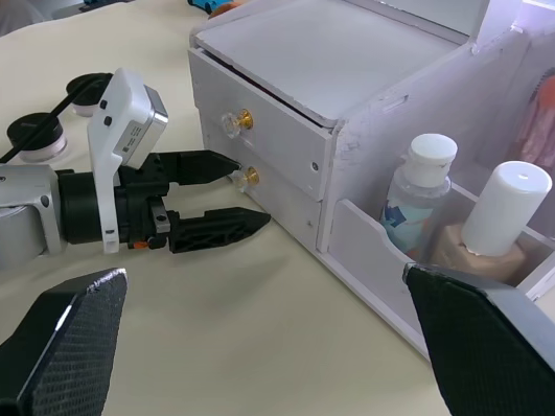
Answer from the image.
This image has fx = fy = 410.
[request] Quick one: the white round cap at (517, 185) wider than 1.2 cm? (yes/no)
[reply] Yes.
[request] Please say whether the organizer at (339, 81) appears left or right of the beige bottle in the photo.
[reply] Left.
[request] Moving the organizer at (339, 81) toward the white round cap at (517, 185): is that a move to the left or to the right in this view?
[reply] Right.
[request] For moving the organizer at (339, 81) to the white round cap at (517, 185), state the direction in the image: up or down.
[reply] Down.
[request] In the image, is the organizer at (339, 81) up or down from the beige bottle?
[reply] Up.
